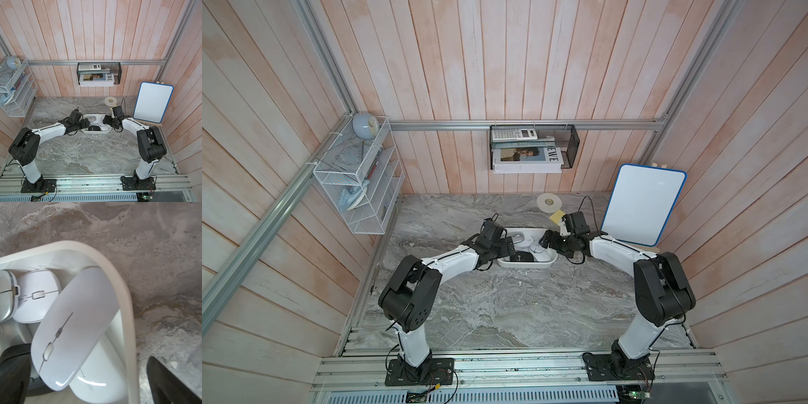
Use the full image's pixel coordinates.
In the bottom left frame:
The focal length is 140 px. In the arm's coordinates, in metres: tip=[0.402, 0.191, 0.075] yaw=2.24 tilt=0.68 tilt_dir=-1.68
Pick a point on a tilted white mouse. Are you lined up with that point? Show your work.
Tilted white mouse: pixel (76, 326)
Spot straight below the gripper: (117, 335)
Offset right in the image ≈ -0.019 m
Offset up in the image ≈ 0.019 m
Image right, in the arm's axes = (cos(yaw), sin(yaw)) = (cos(2.24), sin(2.24)) = (-0.620, 0.784)
Image up, in the arm's axes = (-sin(yaw), cos(yaw)) = (-0.784, -0.620)
Move = offset right × image right + offset up × image up = -0.019 × (-0.620, 0.784) + 0.019 × (-0.784, -0.620) = (-0.003, -0.027) m
New position = tip + move = (0.402, 0.191) + (-0.003, -0.027) = (0.399, 0.164) m
Distance to move = √((-0.003)² + (-0.027)²) = 0.027 m
Lined up (within 0.02 m)? 0.027 ≥ 0.02, so no
